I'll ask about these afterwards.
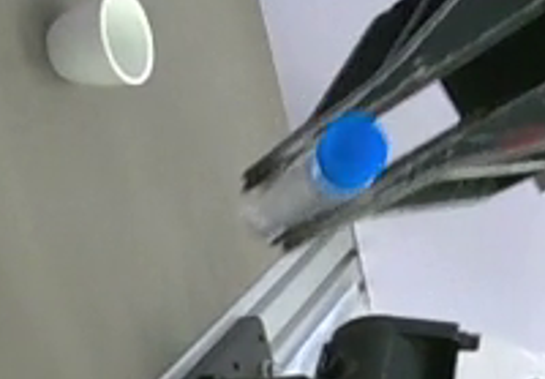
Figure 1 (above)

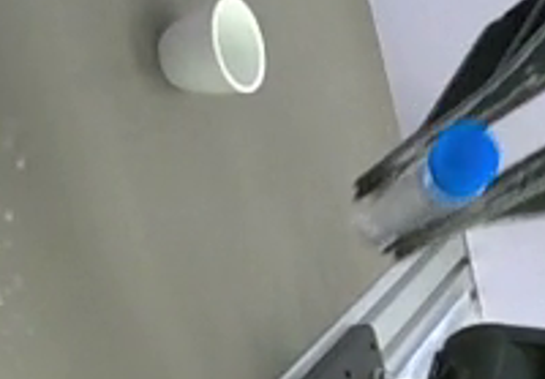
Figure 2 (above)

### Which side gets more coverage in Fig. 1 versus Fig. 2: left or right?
Right.

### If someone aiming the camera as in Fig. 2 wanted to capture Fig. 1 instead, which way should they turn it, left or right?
Right.

